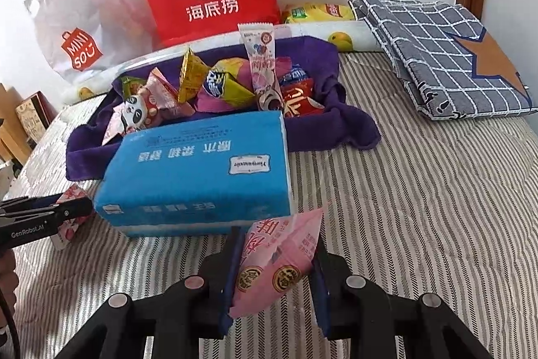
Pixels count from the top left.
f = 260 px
Prompt: What's the blue tissue pack's width?
Response: 9.5 centimetres

Prompt: What depth does the camera see the pink snack packet at?
Response: 8.8 centimetres

